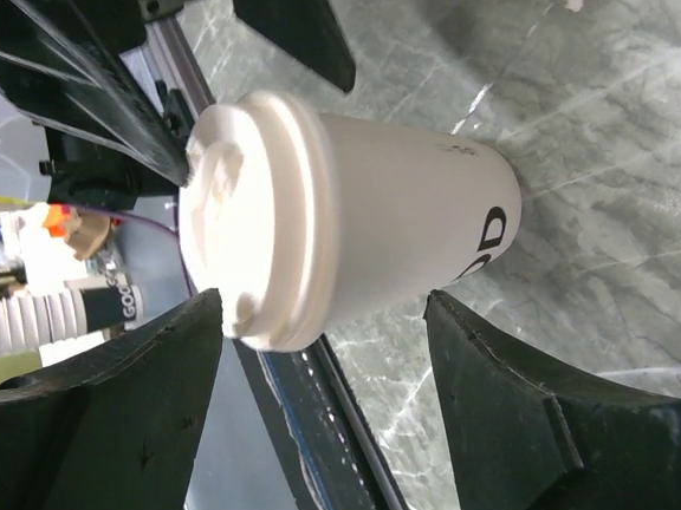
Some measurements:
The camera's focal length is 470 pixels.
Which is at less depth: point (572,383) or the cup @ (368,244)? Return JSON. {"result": "point (572,383)"}
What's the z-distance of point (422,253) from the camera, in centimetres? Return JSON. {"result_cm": 16}
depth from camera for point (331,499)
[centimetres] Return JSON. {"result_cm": 37}
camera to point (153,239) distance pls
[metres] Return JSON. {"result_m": 0.71}
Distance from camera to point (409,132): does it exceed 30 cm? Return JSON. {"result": false}
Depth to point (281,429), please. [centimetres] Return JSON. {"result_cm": 42}
